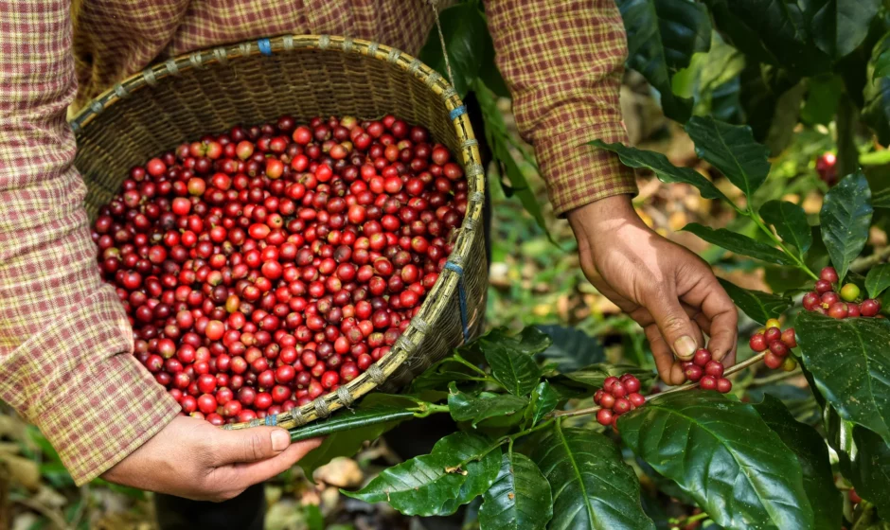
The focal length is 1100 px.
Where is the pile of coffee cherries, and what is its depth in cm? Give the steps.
Pixel: (277, 257)
Edges: (133, 323), (462, 172)
Apparent size = √((462 - 133)² + (323 - 172)²) = 362 px
Physical size ≈ 31.0 cm
Depth = focal length × physical size / apparent size = 1100 × 31.0 / 362 = 94.2 cm
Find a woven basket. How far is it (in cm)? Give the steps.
Pixel: (301, 97)
Edges: (162, 63), (486, 282)
Apparent size = √((486 - 162)² + (282 - 63)²) = 391 px
Physical size ≈ 32.7 cm
Depth = focal length × physical size / apparent size = 1100 × 32.7 / 391 = 92.0 cm
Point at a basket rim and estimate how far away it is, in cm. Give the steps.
Pixel: (464, 233)
Edges: (245, 43), (427, 332)
Apparent size = √((427 - 245)² + (332 - 43)²) = 342 px
Physical size ≈ 25.6 cm
Depth = focal length × physical size / apparent size = 1100 × 25.6 / 342 = 82.3 cm
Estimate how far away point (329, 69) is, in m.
0.92
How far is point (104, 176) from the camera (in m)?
0.98
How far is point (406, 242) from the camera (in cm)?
90.2
